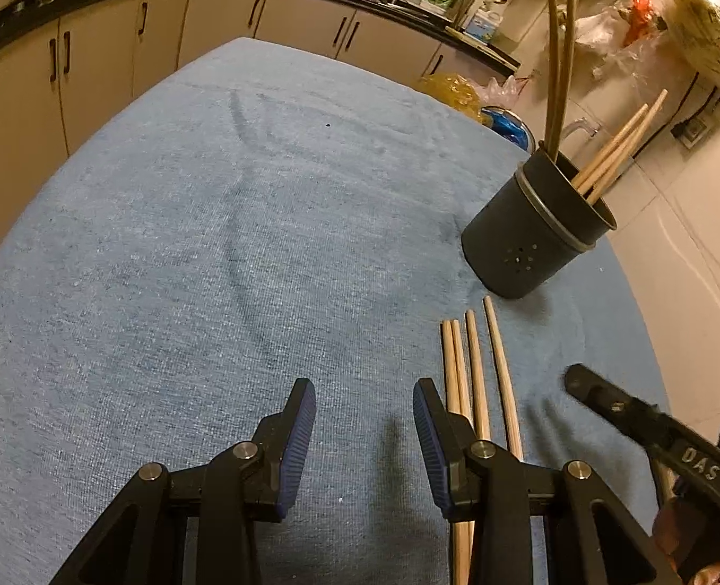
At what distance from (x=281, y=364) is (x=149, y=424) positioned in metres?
0.066

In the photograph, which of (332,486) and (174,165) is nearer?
(332,486)

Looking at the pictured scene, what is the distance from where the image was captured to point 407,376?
0.537 feet

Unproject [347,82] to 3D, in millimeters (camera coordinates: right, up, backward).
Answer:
(-18, 276, -364)

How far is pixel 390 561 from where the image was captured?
0.347 feet

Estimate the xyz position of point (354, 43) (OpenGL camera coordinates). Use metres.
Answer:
(-0.026, 1.007, -1.037)

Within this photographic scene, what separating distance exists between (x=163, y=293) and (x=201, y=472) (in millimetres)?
95

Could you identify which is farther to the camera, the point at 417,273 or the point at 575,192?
the point at 417,273

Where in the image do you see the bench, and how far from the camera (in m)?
[166,247], 0.149 m

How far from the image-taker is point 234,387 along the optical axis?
127 mm

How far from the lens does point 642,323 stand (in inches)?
14.10

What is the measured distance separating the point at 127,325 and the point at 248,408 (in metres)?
0.068

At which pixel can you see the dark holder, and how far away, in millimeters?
(532, 247), 194 millimeters

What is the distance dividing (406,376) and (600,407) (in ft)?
0.370

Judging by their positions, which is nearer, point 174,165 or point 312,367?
point 312,367

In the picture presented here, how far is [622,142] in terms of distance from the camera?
0.587 ft

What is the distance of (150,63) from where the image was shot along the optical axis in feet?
2.752

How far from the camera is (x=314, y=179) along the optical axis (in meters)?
0.221

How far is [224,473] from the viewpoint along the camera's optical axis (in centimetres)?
6.6
